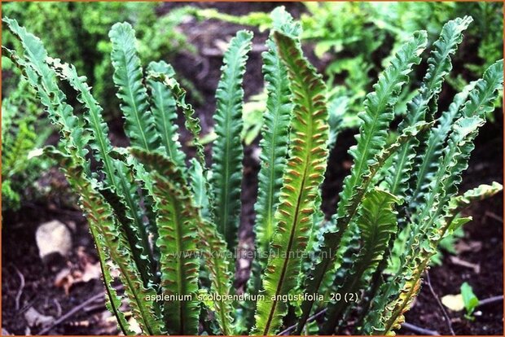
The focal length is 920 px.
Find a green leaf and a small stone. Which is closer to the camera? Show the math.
Green leaf: at (366, 156), depth ≈ 86.4 cm
Small stone: at (53, 238), depth ≈ 126.9 cm
Depths: 86.4 < 126.9
Closer: green leaf
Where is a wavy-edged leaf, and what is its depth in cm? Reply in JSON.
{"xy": [270, 153], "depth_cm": 91.1}
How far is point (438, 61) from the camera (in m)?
0.871
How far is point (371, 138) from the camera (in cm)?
86.1
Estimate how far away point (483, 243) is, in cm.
125.4
